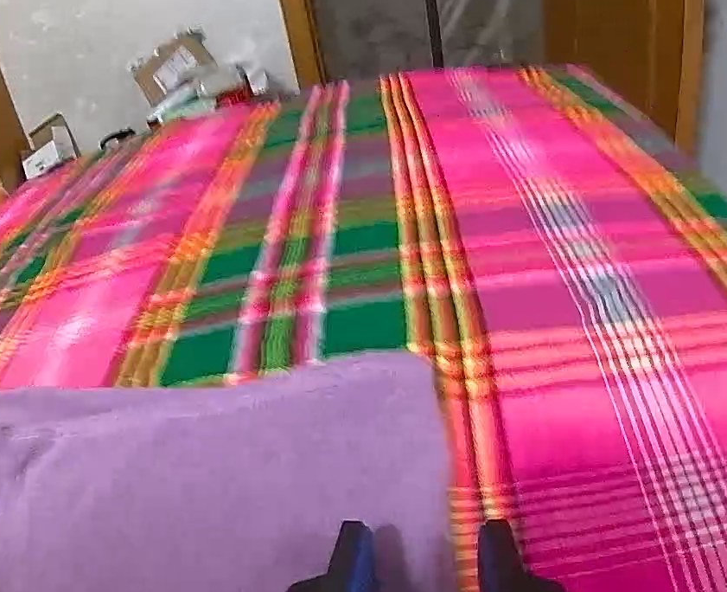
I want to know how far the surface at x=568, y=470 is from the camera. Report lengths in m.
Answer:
Close to 0.138 metres.
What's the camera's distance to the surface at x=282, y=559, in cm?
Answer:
Somewhere near 12.5 centimetres.
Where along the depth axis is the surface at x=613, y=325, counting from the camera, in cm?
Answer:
Roughly 18.2 centimetres.
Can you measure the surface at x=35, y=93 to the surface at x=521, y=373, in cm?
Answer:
That's roughly 179.6 centimetres.
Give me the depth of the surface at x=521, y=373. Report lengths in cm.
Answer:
It's 17.2 centimetres away.
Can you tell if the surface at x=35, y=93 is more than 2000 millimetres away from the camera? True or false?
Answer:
false
